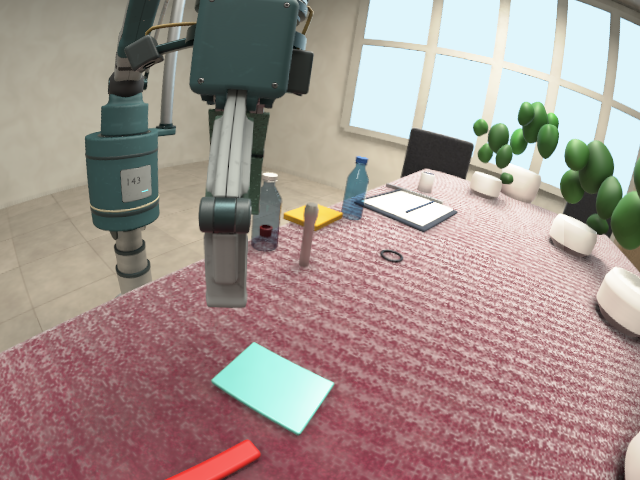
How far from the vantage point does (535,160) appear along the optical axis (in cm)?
261.3

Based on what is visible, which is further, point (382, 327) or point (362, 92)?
point (362, 92)

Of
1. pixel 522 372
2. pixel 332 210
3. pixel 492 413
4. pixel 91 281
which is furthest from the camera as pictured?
pixel 91 281

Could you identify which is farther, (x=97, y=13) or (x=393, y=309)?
(x=97, y=13)

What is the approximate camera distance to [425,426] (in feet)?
1.151

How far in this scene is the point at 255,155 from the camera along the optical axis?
1.108ft

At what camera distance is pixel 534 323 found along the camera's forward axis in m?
0.590

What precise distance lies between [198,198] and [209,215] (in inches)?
125.10

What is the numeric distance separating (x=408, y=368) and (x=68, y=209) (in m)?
3.309

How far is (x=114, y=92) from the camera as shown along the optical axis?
80.3 cm

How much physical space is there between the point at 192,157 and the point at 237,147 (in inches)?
187.50

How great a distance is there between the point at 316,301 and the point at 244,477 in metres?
0.359

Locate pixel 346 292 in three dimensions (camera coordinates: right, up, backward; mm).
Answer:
(54, -107, -624)

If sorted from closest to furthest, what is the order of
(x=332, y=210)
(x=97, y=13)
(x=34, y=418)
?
(x=34, y=418)
(x=332, y=210)
(x=97, y=13)

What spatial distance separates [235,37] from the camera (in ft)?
0.528

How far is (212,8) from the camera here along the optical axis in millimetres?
148

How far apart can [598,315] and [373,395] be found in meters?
0.790

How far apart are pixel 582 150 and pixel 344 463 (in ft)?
4.579

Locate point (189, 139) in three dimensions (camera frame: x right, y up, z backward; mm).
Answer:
(-1947, 1500, -4190)

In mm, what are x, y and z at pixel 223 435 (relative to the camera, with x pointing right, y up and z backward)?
(-115, -232, -306)

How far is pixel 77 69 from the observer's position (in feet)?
7.745

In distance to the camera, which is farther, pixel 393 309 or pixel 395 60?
pixel 395 60

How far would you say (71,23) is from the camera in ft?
6.613
